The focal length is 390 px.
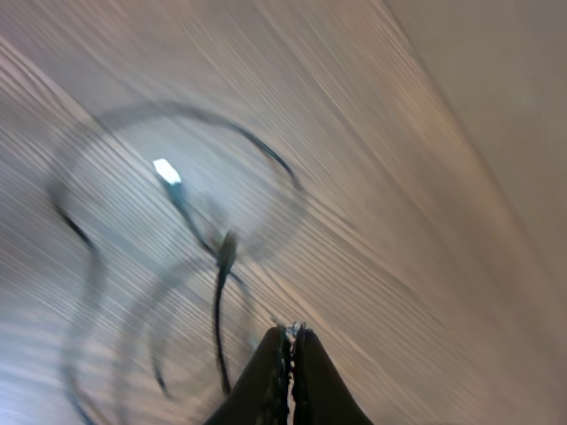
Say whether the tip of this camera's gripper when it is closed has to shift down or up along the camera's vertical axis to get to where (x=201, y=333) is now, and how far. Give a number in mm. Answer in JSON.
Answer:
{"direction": "down", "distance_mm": 99}

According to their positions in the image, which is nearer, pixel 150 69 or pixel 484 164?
pixel 150 69

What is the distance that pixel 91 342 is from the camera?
0.37 metres

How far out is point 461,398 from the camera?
653mm

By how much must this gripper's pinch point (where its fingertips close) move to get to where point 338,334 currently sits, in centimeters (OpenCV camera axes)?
(7.2, 13.0, 41.8)

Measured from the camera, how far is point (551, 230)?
662mm

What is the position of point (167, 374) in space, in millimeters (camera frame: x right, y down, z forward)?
(-123, 172, 409)

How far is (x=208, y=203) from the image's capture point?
1.367ft

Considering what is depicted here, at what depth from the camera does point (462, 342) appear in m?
0.64

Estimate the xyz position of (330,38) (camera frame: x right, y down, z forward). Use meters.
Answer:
(0.058, -0.217, 0.475)

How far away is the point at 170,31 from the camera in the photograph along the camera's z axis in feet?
1.27

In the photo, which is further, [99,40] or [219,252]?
[219,252]

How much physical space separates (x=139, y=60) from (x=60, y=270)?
0.694ft

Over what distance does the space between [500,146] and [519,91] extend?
112mm

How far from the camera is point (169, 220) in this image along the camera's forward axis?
15.70 inches

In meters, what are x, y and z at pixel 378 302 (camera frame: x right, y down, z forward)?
(0.136, 0.129, 0.544)

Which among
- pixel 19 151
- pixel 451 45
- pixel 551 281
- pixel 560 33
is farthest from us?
pixel 551 281

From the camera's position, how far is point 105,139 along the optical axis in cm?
36.6

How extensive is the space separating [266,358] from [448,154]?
0.59 metres

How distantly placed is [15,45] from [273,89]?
0.24m

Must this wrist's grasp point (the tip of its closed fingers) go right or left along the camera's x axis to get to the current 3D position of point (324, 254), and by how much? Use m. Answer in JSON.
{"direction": "right", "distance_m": 0.050}

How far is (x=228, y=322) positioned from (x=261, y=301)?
4.5cm

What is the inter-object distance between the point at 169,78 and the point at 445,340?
566mm

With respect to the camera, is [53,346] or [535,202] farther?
[535,202]

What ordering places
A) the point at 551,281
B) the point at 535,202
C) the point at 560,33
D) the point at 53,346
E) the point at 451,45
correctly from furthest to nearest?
the point at 551,281
the point at 535,202
the point at 451,45
the point at 560,33
the point at 53,346

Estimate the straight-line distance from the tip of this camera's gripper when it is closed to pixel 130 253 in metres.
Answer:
0.33

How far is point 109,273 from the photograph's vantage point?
375mm
